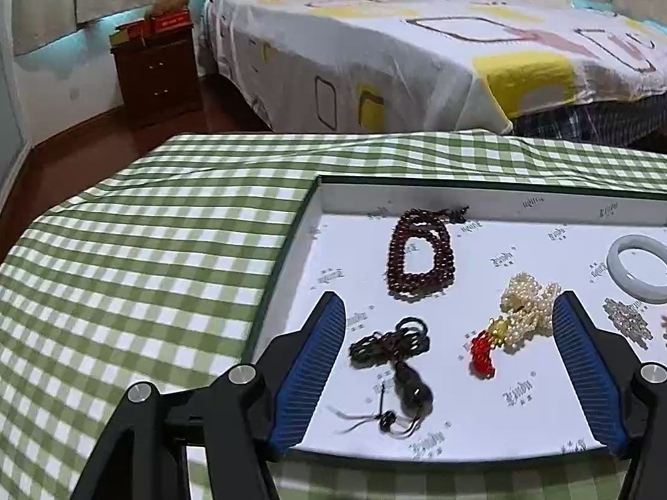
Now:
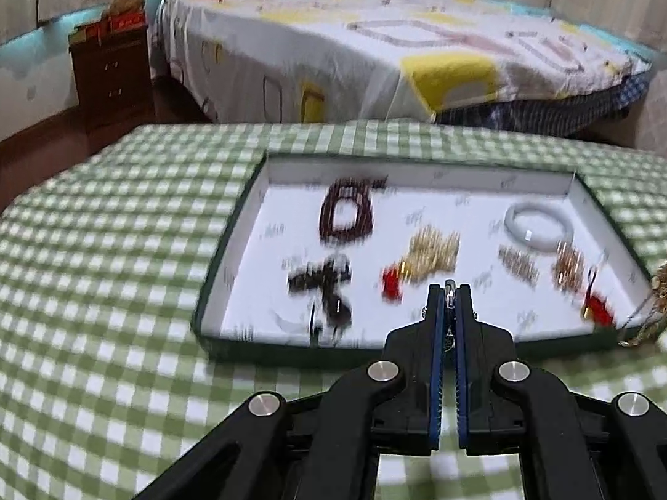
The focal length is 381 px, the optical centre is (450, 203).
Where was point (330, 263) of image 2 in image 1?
[404, 329]
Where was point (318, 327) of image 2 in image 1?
[389, 416]
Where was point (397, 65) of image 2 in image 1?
[468, 66]
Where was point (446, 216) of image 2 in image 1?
[540, 257]
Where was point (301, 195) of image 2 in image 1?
[363, 226]
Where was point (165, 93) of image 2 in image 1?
[214, 91]
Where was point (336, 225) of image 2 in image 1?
[408, 270]
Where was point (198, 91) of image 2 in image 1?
[247, 90]
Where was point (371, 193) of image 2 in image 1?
[449, 226]
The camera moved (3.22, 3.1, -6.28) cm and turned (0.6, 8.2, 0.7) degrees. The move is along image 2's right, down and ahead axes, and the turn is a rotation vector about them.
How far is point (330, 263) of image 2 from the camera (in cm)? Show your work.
Match in image 1: (404, 329)
Lens distortion: small
Without the rotation = (404, 329) rotated by (-0.6, -8.2, -0.7) degrees = (349, 338)
Disparity in y = 338 - 263 = 75 px
Pixels from centre = 338 - 203 = 135 px
Depth = (focal length * move down - pixels from centre * move ahead) / disparity = (381 * 3.1 - 135 * (-6.28)) / 75 = (1181.1 - (-847.8)) / 75 = 2028.9 / 75 = 27.1 cm
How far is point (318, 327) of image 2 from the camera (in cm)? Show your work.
Match in image 1: (389, 416)
Lens distortion: too large to triangulate
Depth by eye ≈ 23.0 cm
